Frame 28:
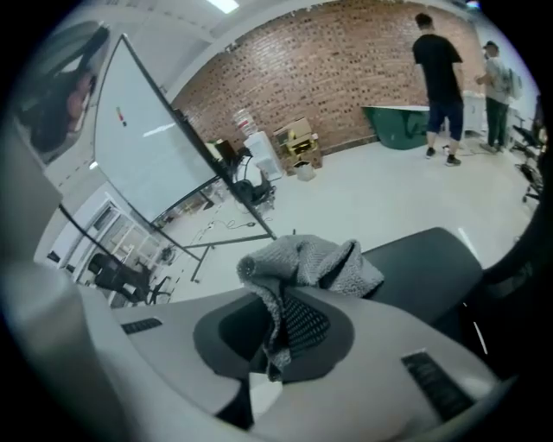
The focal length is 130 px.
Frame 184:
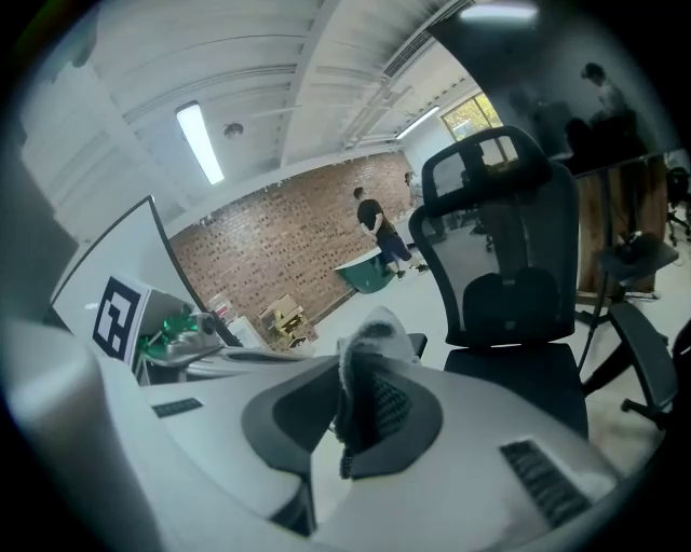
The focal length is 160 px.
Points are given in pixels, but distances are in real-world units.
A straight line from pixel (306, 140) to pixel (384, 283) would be 279 cm long.
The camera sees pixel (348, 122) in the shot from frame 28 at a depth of 167 cm.
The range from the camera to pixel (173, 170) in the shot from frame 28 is 53 cm.
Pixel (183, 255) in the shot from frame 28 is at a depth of 214 cm.
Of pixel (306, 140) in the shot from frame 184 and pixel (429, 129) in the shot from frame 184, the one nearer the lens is pixel (306, 140) in the shot from frame 184.
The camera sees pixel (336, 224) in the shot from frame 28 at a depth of 112 cm.
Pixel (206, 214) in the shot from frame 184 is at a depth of 202 cm.
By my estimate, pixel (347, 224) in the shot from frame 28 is 105 cm from the camera.
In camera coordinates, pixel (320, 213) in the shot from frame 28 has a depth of 129 cm.
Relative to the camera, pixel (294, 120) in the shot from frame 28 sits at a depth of 185 cm.
